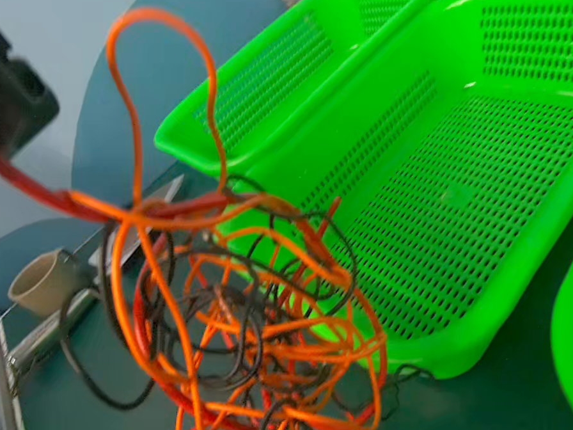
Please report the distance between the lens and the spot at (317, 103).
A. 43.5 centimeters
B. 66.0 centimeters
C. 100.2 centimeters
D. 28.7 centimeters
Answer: A
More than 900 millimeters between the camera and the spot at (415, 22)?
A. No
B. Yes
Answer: A
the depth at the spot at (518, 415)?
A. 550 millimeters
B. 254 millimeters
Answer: B
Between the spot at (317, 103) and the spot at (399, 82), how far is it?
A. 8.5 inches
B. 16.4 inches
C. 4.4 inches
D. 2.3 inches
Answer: C
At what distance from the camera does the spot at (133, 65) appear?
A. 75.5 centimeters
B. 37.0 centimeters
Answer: A
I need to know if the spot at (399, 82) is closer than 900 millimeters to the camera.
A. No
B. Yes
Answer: B
